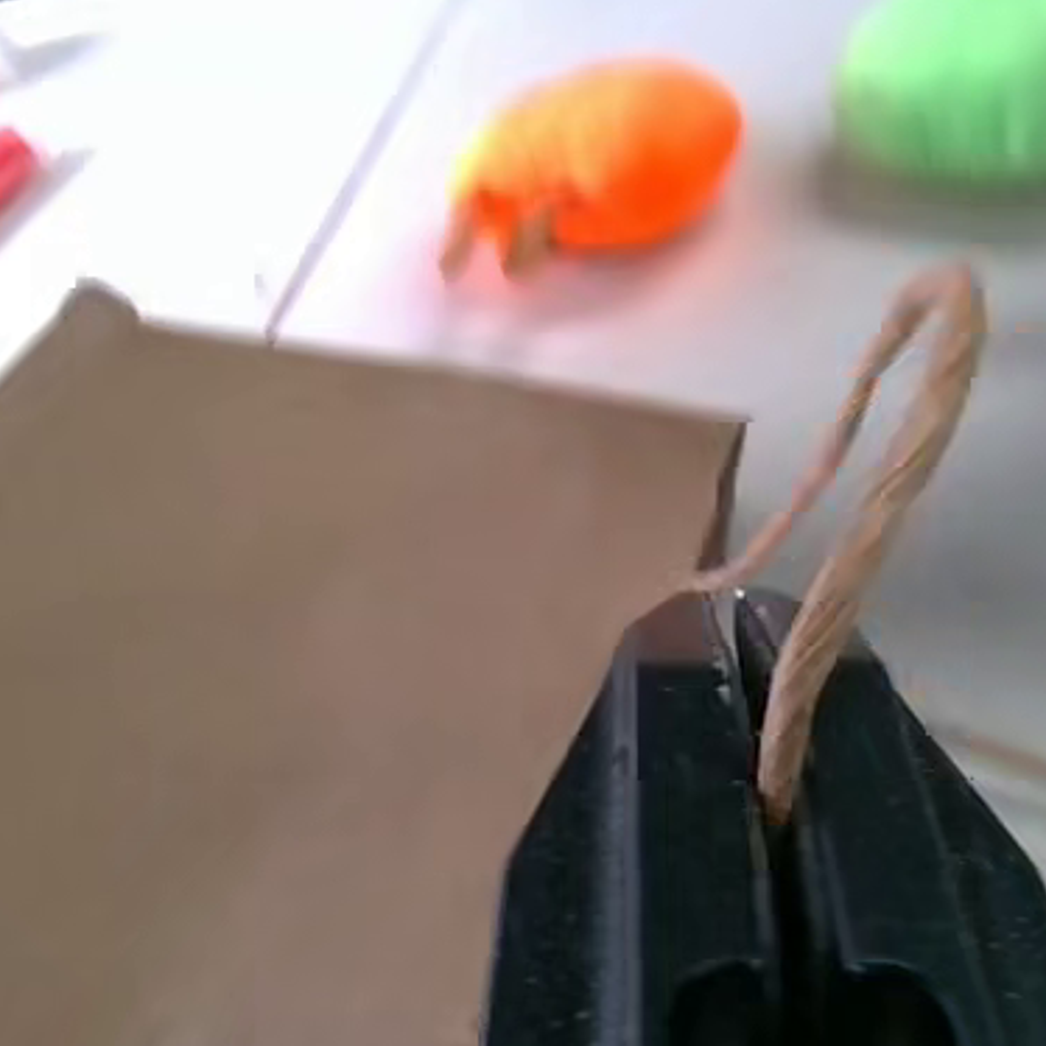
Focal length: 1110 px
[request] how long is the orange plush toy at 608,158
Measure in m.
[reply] About 0.083 metres
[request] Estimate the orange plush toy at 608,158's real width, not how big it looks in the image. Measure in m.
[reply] About 0.051 metres
